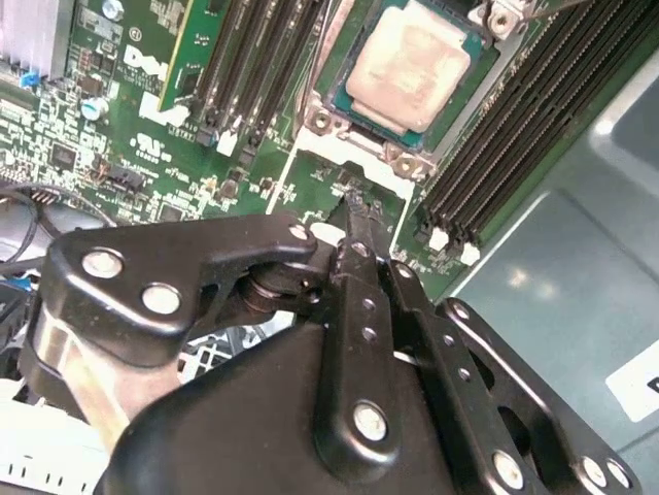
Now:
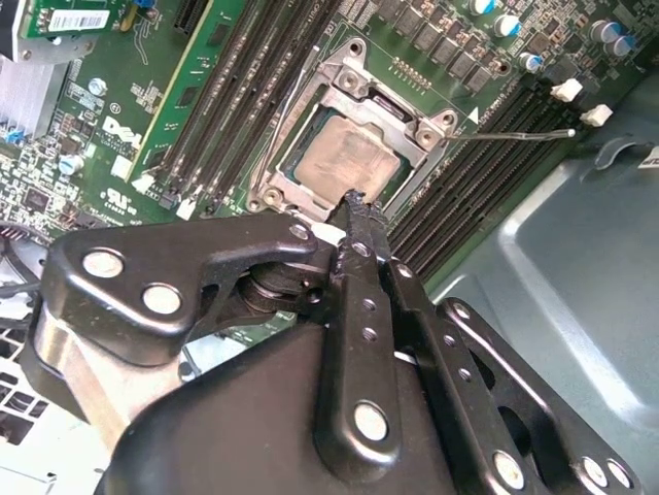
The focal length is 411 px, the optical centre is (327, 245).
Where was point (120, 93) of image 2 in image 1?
[139, 14]
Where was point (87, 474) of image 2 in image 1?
hidden
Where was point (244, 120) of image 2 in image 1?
[283, 29]
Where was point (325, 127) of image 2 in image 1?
[379, 24]
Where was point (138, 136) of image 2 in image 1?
[164, 65]
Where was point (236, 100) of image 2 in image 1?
[271, 5]
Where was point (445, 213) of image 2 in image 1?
[523, 120]
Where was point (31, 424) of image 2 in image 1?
hidden
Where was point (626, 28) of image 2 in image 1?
out of view
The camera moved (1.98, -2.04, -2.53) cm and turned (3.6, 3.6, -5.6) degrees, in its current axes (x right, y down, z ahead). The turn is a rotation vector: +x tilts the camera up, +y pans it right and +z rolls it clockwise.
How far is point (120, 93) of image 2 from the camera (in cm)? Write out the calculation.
In image 1: (139, 14)
Lens distortion: small
Corrected for the turn = (139, 14) rotated by (-3.6, -3.6, 5.6) degrees = (136, 23)
Shift in y = 23 - 93 = -70 px
Pixels from centre = 23 - 245 = -222 px
Depth = (focal length * move down - pixels from centre * move ahead) / shift = (411 * (-2.04) - (-222) * (-2.53)) / (-70) = (-838.44 - 561.66) / (-70) = -1400.1 / (-70) = 20.0 cm
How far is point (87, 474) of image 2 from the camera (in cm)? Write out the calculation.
In image 1: hidden, so can't triangulate
Estimated depth ≈ 21.5 cm
